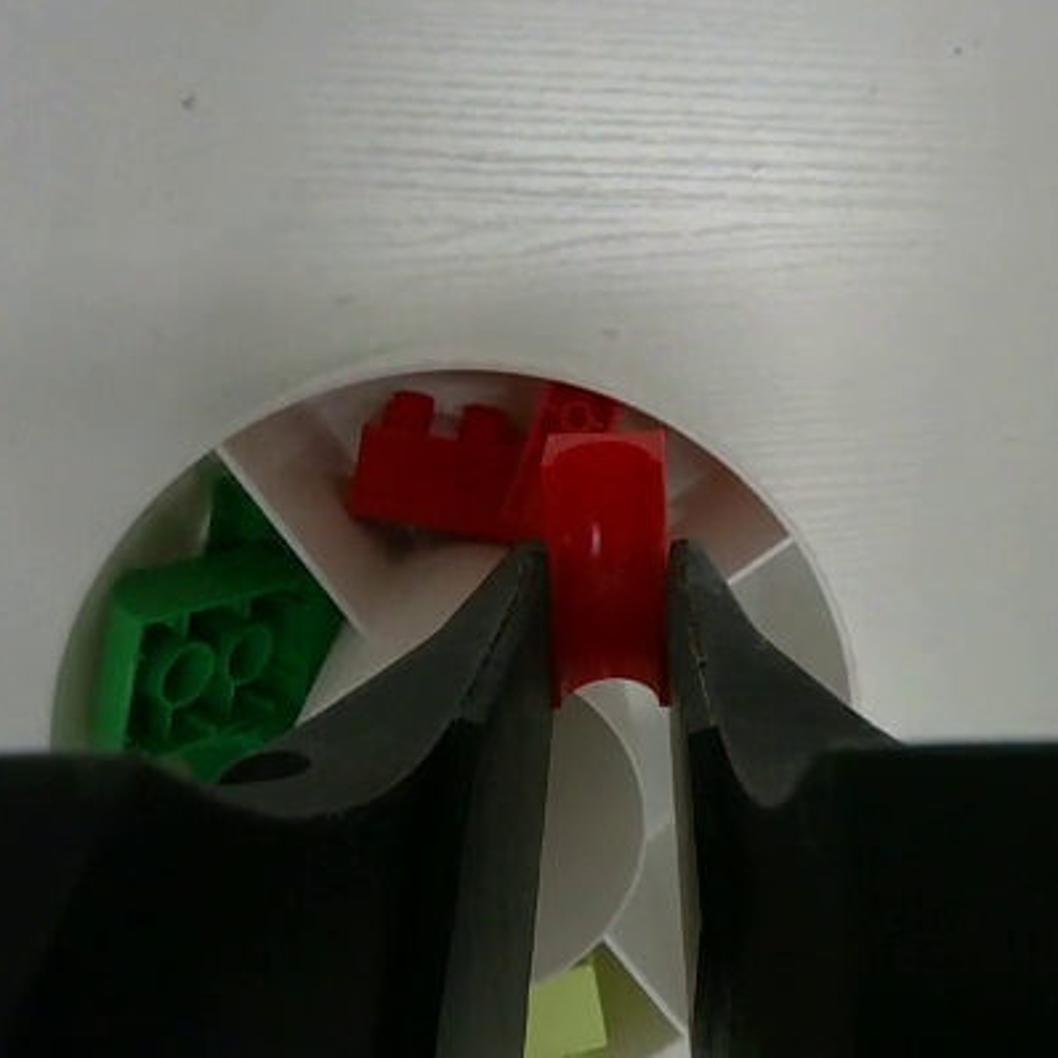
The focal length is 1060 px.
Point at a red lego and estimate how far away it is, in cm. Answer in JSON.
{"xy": [602, 479], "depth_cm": 14.1}
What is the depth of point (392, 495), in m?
0.201
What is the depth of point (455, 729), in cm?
8.4
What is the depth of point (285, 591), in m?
0.207
